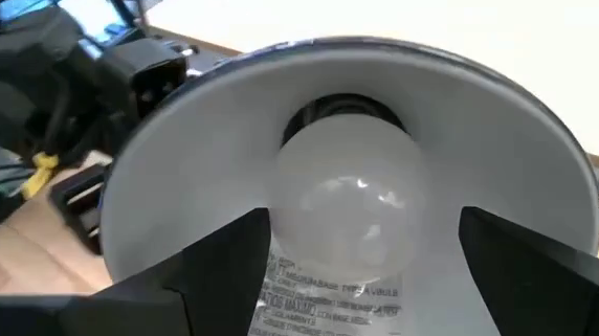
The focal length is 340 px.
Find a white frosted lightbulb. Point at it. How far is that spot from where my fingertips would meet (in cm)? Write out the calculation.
Where the fingertips would meet: at (368, 222), depth ≈ 10.9 cm
White frosted lightbulb: at (351, 215), depth ≈ 12.0 cm
Forward = object depth - fingertip depth = 12.0 - 10.9 = 1.1 cm
Right of the fingertips ≈ -0.5 cm
Down from the fingertips ≈ -0.1 cm
Distance = √(forward² + right² + down²) = √(1.1² + (-0.5)² + (-0.1)²) = 1.2 cm
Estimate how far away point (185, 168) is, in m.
0.11
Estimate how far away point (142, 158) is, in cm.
9.6
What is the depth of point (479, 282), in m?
0.10
